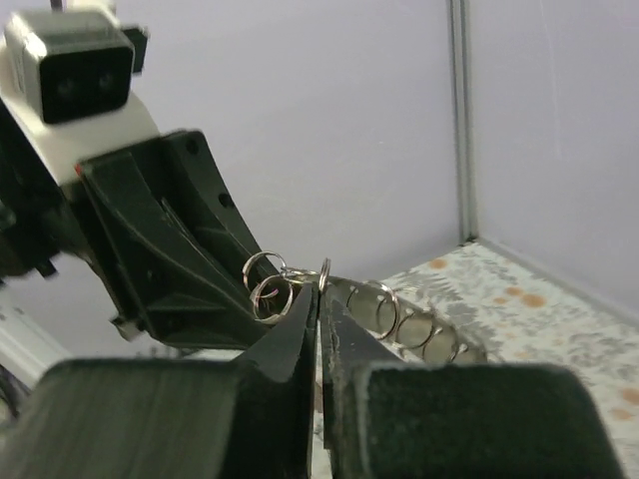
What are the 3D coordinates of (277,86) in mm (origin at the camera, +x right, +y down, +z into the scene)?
(-83, -283, 700)

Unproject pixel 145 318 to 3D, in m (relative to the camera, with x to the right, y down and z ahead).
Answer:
(-0.092, 0.039, 0.201)

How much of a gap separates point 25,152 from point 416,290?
0.696 metres

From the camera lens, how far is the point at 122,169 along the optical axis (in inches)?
6.96

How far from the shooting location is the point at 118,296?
203 millimetres

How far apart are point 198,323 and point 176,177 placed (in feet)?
0.254

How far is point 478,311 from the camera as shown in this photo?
707 mm

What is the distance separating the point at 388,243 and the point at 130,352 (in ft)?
1.988

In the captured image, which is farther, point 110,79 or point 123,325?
point 123,325

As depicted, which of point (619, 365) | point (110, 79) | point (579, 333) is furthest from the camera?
point (579, 333)

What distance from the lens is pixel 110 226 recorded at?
18.0 centimetres

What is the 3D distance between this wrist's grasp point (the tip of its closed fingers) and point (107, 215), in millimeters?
106

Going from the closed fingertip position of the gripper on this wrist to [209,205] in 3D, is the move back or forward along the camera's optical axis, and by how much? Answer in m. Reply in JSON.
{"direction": "forward", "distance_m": 0.048}

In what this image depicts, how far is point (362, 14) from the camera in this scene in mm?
701

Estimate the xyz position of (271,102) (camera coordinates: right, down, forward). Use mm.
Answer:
(-94, -257, 707)

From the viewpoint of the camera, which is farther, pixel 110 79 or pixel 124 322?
pixel 124 322

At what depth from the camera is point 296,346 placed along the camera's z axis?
0.088 meters

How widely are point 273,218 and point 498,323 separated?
46.4 centimetres

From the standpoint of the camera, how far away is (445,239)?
96.9 cm

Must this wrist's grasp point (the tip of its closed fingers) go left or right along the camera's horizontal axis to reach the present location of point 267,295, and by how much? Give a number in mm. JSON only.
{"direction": "left", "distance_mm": 25}

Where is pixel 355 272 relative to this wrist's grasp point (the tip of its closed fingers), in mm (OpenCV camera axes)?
(76, 48, 753)

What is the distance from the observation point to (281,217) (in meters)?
0.799

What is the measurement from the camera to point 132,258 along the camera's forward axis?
7.42 inches

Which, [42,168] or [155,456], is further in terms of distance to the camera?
[42,168]

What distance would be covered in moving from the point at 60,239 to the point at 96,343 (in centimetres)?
62.5

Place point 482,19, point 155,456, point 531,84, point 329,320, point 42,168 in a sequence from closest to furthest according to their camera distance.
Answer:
point 155,456, point 329,320, point 42,168, point 531,84, point 482,19

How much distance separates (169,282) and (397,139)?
0.706 m
